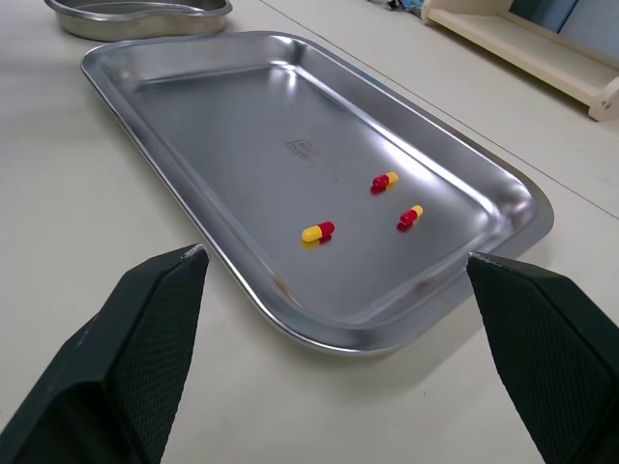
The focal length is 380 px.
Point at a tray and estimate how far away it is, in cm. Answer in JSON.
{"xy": [269, 135], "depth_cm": 27.8}
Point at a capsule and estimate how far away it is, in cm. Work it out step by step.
Pixel: (314, 232)
Edge pixels: (302, 237), (334, 226)
Apparent size = √((334 − 302)² + (237 − 226)²) = 34 px
Actual size ≈ 2.0 cm
Depth = focal length × actual size / apparent size = 380 × 2.0 / 34 = 22.4 cm
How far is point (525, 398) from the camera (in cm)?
7.7
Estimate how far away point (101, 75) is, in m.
0.25
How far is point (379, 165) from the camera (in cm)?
27.7
